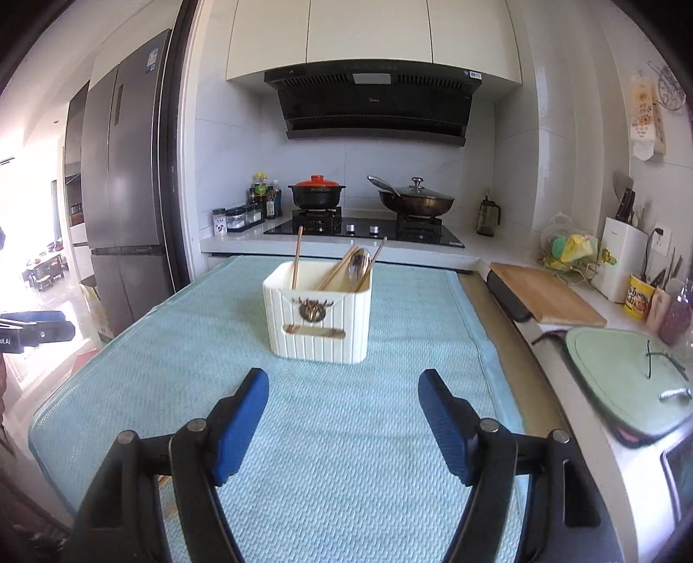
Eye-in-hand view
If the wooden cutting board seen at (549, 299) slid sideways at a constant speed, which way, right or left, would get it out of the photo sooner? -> right
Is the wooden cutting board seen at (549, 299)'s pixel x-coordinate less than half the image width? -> no
